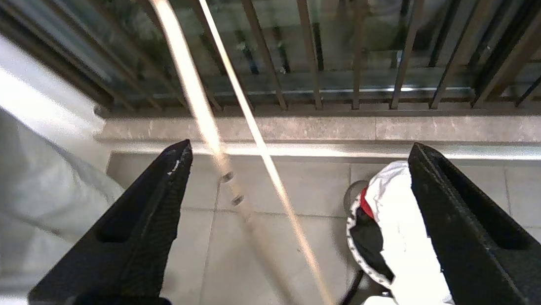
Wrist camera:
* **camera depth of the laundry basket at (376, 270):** 970 mm
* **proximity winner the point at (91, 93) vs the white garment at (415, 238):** the white garment at (415, 238)
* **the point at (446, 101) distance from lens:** 1084 mm
